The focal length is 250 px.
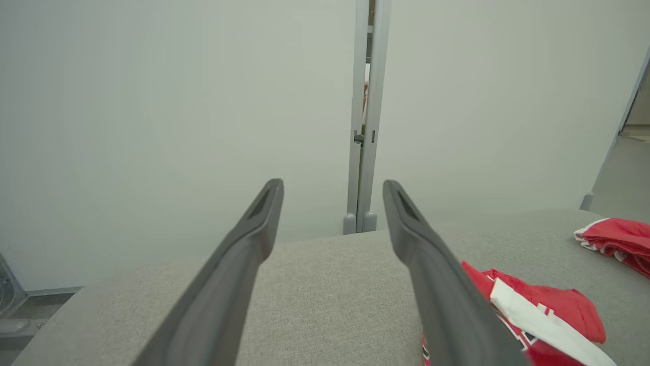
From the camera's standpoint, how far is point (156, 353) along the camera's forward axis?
0.05 meters

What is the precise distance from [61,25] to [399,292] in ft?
2.65

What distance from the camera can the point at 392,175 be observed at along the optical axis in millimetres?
744

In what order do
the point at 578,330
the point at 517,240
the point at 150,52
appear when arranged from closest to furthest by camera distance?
the point at 578,330 < the point at 517,240 < the point at 150,52

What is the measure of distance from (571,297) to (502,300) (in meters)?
0.15

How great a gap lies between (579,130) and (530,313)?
975 millimetres

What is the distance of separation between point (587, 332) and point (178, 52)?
0.80 m

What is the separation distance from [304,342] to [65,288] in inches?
33.66

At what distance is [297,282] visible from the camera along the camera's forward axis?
1.153 ft

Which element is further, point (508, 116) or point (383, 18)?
point (508, 116)

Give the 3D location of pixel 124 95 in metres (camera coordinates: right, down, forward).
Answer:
(-0.450, -0.179, 0.544)

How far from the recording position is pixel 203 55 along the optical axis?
1.795ft

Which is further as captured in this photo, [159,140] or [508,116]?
[508,116]

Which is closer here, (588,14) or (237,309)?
(237,309)

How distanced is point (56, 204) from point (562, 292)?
3.375 ft

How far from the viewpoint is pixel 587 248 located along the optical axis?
1.378ft

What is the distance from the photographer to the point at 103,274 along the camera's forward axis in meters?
0.68

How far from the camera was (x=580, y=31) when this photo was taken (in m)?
0.69

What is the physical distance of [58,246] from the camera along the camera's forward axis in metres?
0.64

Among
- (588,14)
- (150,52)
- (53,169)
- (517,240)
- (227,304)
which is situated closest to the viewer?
(227,304)

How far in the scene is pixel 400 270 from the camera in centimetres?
37.2

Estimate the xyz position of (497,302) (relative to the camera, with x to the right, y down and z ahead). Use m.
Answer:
(0.158, 0.116, 0.218)

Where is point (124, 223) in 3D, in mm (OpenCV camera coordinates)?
(-534, 132, 649)
